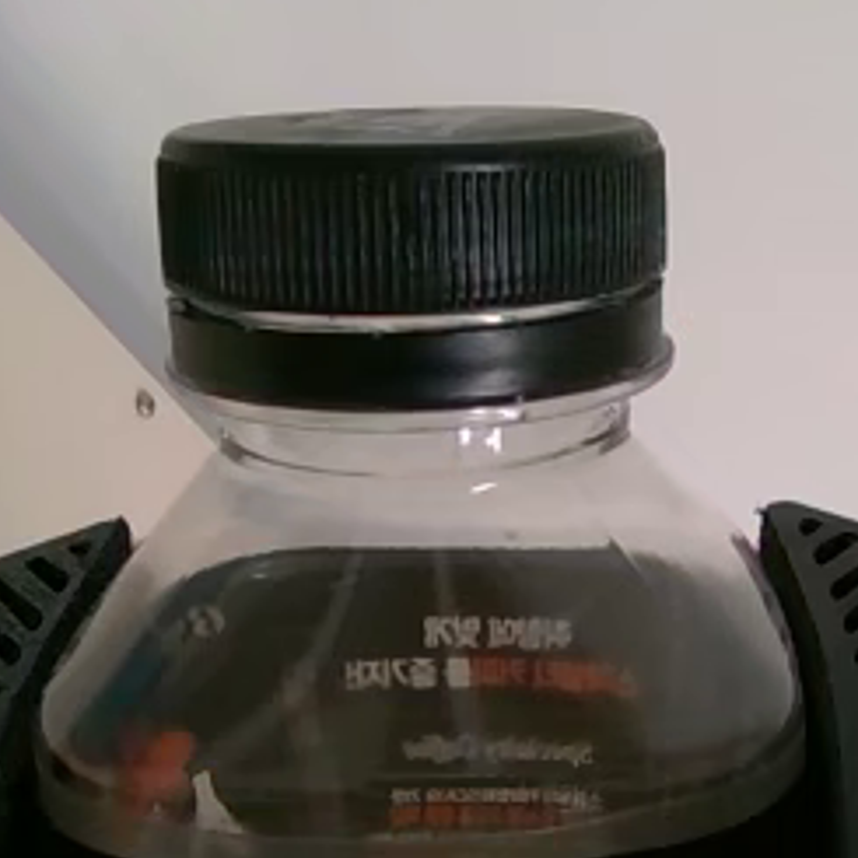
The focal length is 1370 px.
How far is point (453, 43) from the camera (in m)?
0.585
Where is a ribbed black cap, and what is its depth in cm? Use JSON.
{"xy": [369, 218], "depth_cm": 9.0}
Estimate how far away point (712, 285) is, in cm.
67.4
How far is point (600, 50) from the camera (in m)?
0.585
